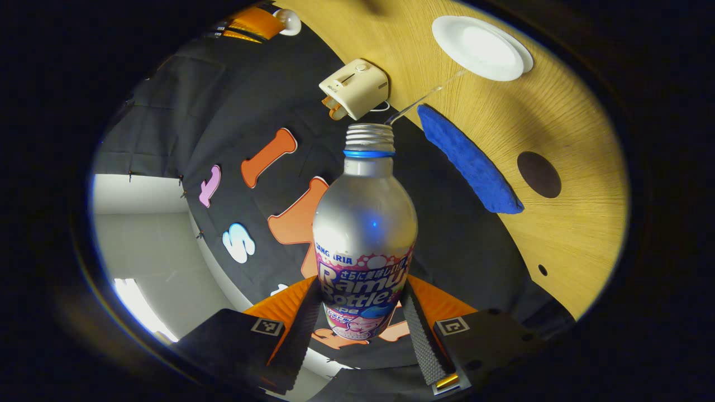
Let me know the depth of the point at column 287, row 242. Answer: 619 millimeters
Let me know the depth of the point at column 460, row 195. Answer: 462 millimeters
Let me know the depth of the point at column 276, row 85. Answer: 454 millimeters
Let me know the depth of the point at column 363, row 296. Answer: 97 millimeters
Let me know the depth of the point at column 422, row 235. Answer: 492 millimeters
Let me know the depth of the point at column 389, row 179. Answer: 96 millimeters
